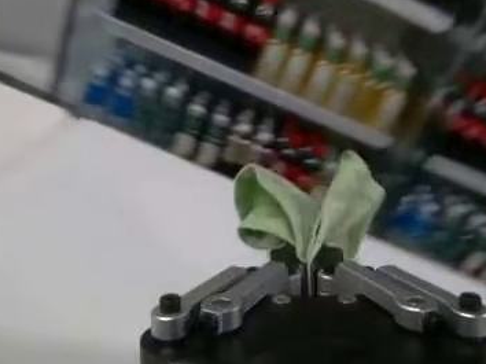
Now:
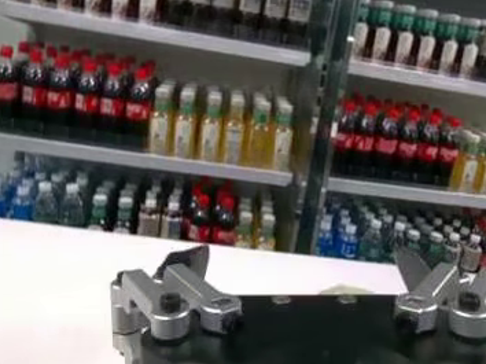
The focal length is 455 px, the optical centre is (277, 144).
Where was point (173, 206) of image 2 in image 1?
[266, 137]
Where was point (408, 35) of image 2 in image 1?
out of view
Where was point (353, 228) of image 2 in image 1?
[434, 207]
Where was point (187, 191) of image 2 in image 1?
[279, 125]
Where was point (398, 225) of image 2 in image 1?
[479, 216]
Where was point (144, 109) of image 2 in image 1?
[263, 33]
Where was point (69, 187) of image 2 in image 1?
[169, 90]
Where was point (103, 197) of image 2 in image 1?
[200, 108]
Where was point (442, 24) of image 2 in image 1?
out of view
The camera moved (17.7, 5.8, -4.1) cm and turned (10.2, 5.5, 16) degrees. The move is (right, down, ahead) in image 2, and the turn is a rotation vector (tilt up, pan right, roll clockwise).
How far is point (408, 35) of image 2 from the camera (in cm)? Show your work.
Same point in image 1: out of view, so can't triangulate
Depth by eye ≈ 139.8 cm
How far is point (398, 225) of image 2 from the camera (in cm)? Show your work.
Same point in image 1: (479, 216)
Lens distortion: small
With the camera's turn undone = (479, 216) rotated by (-10.2, -5.5, -16) degrees = (458, 243)
Parallax in x = 458 − 398 = 60 px
Pixels from centre = 458 − 277 = 181 px
Depth = (focal length × move right − pixels from centre × move ahead) / parallax = (455 × 17.7 − 181 × (-4.1)) / 60 = (8053.5 − (-742.1)) / 60 = 8795.6 / 60 = 146.6 cm
